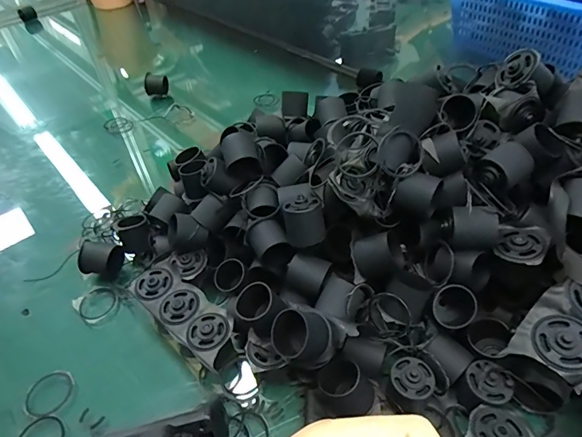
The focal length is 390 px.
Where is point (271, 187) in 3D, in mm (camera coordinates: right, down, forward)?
(-17, -27, 347)

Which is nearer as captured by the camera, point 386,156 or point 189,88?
point 386,156

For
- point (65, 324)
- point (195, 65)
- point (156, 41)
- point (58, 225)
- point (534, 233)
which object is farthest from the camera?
point (195, 65)

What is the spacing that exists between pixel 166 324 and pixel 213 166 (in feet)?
0.471

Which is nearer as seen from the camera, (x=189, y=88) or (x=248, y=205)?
(x=248, y=205)

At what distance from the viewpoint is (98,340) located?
0.344 m

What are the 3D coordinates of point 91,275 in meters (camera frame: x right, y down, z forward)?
(-0.196, 0.056, 0.389)

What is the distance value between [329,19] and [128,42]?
624mm

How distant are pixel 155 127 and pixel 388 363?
1.132 metres

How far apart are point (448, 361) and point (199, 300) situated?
0.648ft

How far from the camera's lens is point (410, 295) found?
0.285 metres

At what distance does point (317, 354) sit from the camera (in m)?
0.276

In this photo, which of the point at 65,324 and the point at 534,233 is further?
the point at 65,324

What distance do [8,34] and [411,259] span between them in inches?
96.28

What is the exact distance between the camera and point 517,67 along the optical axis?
32.6 cm

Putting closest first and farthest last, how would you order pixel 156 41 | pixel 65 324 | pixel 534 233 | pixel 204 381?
pixel 534 233 → pixel 204 381 → pixel 65 324 → pixel 156 41

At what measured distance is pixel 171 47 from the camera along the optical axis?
1172mm

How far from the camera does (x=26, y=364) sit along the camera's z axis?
33.2 centimetres

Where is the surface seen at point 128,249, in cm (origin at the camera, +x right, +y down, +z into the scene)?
(-16.3, 3.1, 39.6)

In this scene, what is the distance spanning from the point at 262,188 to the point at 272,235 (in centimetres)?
4.8

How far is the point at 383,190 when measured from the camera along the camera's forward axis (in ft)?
0.997

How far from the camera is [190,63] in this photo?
1229 millimetres

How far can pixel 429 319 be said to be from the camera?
296 mm
